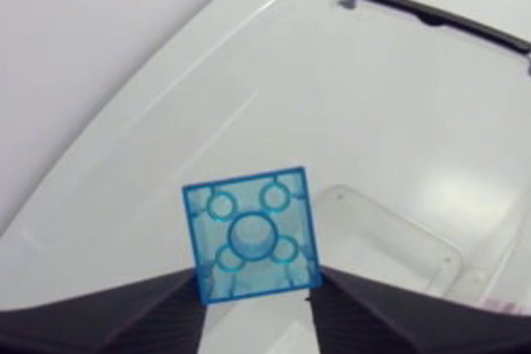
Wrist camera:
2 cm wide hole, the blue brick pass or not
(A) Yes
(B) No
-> (B)
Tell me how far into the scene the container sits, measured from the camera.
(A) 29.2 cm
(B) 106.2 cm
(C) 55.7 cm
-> (A)
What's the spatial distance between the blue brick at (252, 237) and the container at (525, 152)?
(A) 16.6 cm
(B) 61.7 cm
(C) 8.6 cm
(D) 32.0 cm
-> (D)
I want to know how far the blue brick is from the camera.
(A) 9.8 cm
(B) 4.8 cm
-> (A)
